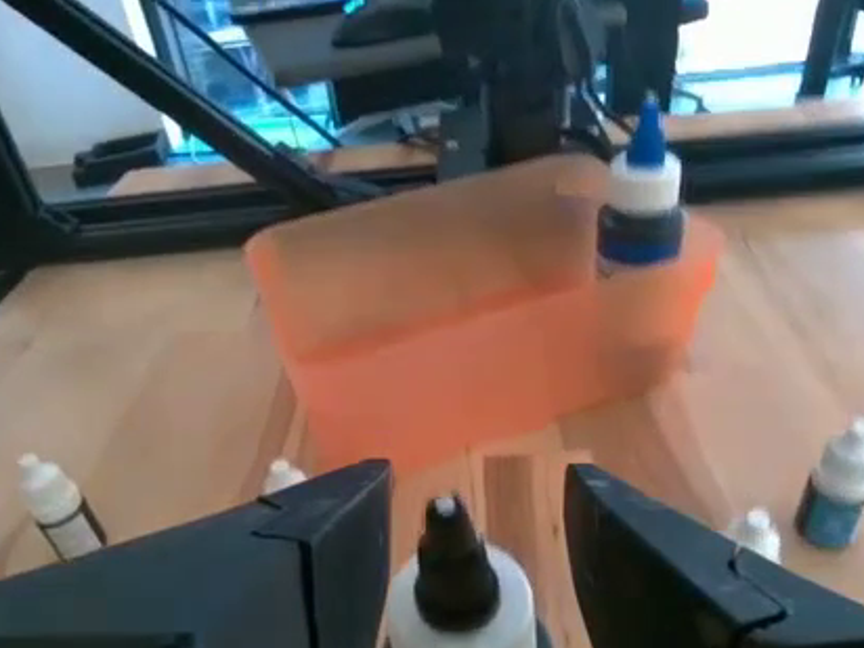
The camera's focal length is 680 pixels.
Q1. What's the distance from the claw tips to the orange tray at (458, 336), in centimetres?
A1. Around 13.9 centimeters, I'd say.

